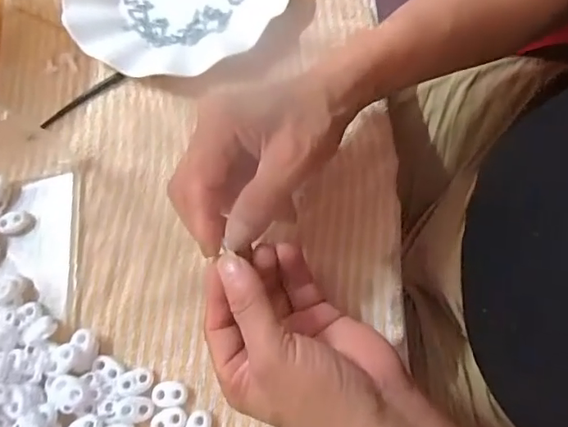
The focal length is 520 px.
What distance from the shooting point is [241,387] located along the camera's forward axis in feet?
0.987

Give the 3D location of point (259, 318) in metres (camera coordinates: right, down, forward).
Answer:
(-0.012, 0.054, 0.280)

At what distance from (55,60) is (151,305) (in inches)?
8.73

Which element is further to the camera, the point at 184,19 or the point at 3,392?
the point at 184,19

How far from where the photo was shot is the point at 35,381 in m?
0.354

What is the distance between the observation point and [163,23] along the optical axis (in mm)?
438

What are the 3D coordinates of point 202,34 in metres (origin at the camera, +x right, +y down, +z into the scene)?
(-0.067, -0.150, 0.433)

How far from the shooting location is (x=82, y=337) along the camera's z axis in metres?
0.360

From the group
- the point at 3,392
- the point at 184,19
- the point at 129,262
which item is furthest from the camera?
the point at 184,19

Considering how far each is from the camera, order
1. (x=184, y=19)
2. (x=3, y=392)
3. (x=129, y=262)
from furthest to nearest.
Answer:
(x=184, y=19), (x=129, y=262), (x=3, y=392)

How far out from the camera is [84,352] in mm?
356

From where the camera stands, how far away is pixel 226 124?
0.294 m

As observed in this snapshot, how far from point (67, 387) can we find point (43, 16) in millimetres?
303

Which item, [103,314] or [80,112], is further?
[80,112]

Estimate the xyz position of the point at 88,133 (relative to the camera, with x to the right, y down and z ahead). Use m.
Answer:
(-0.151, -0.063, 0.418)

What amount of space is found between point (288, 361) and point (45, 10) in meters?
0.371

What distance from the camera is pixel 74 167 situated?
406 mm

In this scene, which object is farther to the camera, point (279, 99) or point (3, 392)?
point (3, 392)

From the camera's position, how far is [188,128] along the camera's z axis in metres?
0.411

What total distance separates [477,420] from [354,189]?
18.5cm

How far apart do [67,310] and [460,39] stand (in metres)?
0.337

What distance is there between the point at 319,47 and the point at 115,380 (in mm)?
287

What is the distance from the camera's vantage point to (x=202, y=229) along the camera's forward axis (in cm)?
30.1
